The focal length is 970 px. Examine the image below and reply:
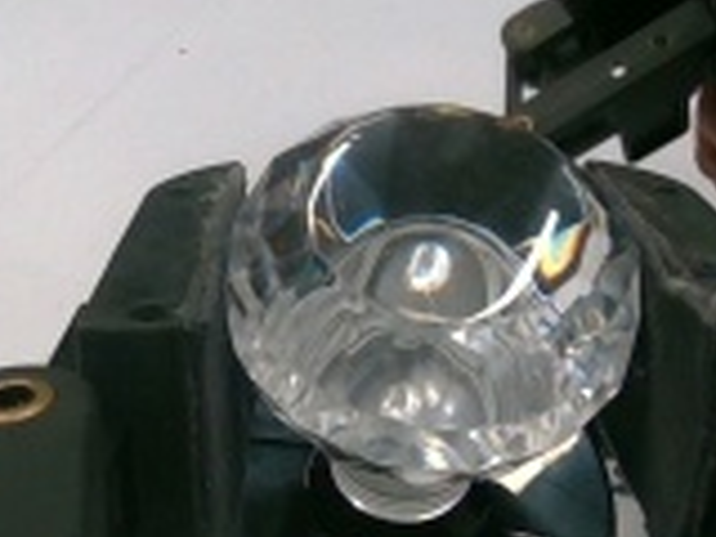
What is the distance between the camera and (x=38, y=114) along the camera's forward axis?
0.424 m

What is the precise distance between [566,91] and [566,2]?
0.068ft

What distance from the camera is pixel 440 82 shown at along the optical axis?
0.429m

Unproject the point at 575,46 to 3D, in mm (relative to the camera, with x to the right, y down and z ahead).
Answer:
(47, -48, 212)

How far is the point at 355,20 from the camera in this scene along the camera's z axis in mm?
475

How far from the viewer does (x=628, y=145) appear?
22.3 centimetres

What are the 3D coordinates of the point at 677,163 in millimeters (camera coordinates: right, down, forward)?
(127, -41, 386)

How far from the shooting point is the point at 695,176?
380 millimetres

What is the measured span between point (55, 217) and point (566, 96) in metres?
0.230

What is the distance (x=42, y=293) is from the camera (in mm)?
338

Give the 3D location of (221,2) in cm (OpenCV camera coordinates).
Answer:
(-6.8, -13.3, 49.3)

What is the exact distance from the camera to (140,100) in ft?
1.408

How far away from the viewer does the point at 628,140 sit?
0.728 feet

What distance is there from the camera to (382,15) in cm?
47.6
